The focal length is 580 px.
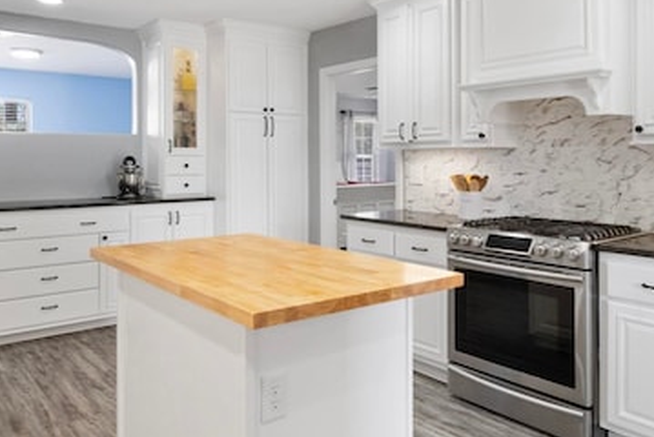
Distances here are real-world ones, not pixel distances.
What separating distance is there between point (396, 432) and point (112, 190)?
3867 mm

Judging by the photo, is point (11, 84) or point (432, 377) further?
point (11, 84)

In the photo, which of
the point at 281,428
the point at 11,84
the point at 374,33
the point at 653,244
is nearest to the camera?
the point at 281,428

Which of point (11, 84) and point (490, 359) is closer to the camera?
point (490, 359)

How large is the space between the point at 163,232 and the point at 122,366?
2.59 meters

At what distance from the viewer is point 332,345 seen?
172 centimetres

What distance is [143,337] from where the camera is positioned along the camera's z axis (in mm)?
2098

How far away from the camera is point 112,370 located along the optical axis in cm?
367

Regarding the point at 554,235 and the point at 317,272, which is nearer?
the point at 317,272

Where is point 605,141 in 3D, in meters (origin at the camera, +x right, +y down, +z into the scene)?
(1.52, -0.44, 3.24)

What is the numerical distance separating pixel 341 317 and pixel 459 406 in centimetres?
181

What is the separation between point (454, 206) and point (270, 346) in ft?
9.25

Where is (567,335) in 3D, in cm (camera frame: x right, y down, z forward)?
(111, 53, 282)

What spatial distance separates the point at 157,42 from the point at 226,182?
4.41 feet

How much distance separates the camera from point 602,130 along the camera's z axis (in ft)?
10.7

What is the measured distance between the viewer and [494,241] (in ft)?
10.0

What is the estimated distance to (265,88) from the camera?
195 inches

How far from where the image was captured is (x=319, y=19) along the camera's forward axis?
15.3 feet

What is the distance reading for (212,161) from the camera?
4982 mm

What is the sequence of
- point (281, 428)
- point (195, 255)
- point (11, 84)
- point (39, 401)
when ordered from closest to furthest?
point (281, 428), point (195, 255), point (39, 401), point (11, 84)

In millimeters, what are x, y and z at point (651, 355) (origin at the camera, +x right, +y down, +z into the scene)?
(1369, 571, 2614)

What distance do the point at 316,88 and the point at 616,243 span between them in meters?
3.10

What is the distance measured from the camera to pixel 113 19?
4552 millimetres
